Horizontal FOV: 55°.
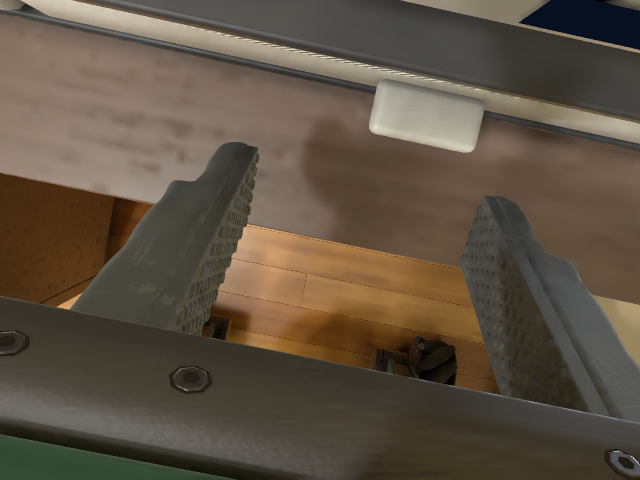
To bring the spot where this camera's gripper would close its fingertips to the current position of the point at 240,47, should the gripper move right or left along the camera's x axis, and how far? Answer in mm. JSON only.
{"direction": "left", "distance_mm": 42}

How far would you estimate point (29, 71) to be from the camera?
0.26 m

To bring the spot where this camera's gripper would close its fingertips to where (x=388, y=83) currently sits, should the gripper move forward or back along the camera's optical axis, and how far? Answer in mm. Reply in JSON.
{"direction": "forward", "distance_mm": 36}

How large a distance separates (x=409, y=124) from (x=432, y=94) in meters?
0.01

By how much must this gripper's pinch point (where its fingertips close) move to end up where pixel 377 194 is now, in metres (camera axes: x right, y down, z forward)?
(0.012, -0.010, 0.080)

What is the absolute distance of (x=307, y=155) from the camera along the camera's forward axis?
26.3cm

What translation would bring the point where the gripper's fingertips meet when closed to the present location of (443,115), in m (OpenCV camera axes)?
(0.032, -0.035, 0.037)

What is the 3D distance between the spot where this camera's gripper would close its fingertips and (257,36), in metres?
0.06

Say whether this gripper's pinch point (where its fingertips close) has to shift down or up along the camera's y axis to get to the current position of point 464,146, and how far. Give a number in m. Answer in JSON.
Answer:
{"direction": "up", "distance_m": 0.024}

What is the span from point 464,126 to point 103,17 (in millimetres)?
136

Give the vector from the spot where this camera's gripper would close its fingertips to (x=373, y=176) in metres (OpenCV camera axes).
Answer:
(0.010, -0.017, 0.079)

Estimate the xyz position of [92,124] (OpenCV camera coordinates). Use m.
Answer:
(-0.097, -0.049, 0.260)

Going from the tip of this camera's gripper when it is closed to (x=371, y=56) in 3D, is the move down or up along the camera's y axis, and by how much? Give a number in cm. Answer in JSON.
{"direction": "up", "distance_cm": 4.6}

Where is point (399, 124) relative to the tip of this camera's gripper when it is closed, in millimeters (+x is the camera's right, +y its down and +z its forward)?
(16, -32, 37)

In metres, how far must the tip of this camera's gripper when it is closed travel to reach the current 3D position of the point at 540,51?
0.07

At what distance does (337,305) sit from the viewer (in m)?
1.01

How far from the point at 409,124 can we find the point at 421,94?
0.038 ft

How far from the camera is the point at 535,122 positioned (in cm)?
25.4

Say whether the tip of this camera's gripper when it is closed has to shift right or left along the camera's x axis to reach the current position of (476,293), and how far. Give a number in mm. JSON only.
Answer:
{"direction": "right", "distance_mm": 30}

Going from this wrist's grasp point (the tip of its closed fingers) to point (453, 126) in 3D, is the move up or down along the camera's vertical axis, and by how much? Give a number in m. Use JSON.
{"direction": "up", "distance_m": 0.031}
